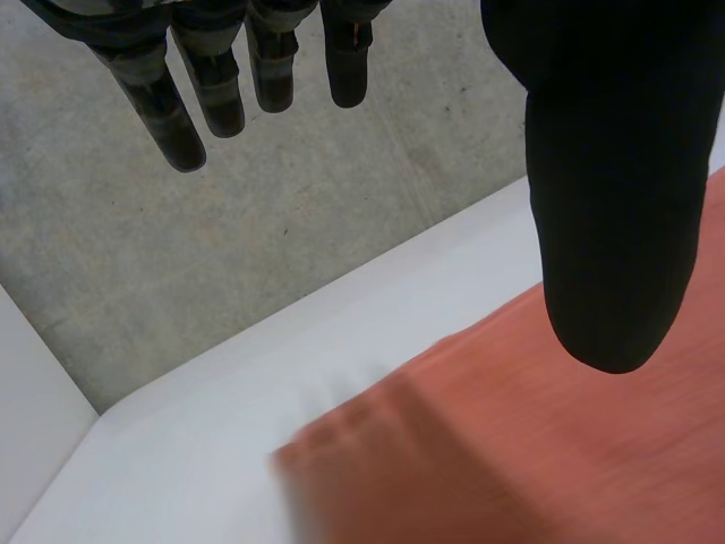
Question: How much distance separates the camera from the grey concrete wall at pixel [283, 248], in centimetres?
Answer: 66.2 centimetres.

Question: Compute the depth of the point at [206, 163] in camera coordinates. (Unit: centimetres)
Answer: 61.7 centimetres.

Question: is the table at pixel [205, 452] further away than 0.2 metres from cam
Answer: Yes.

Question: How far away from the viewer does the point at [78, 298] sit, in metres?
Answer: 0.606 metres.

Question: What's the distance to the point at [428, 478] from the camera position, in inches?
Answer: 9.1 inches.

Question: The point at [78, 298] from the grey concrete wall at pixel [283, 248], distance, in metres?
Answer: 0.288 metres.

